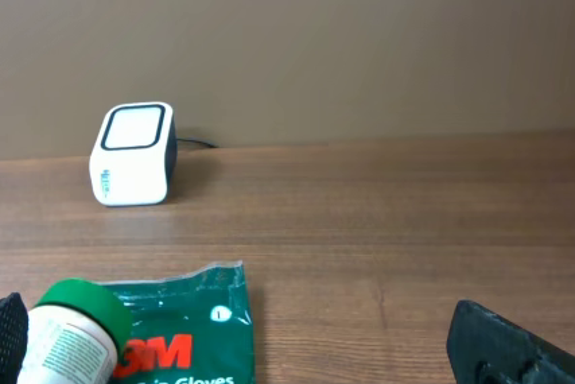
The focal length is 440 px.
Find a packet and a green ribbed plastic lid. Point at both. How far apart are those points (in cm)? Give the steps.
Packet: pixel (186, 361), depth ~ 29.1 cm
Green ribbed plastic lid: pixel (76, 294), depth ~ 28.1 cm
Offset across the image ~ 8.5 cm
Depth offset = 29.1 - 28.1 = 1.0 cm
Straight-line distance = sqrt(offset across the image**2 + depth offset**2) = sqrt(8.5**2 + 1.0**2) = 8.6 cm
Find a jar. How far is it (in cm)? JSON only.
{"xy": [78, 332], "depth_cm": 26.5}
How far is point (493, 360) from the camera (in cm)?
7.9
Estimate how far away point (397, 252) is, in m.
0.396
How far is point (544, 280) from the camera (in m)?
0.348
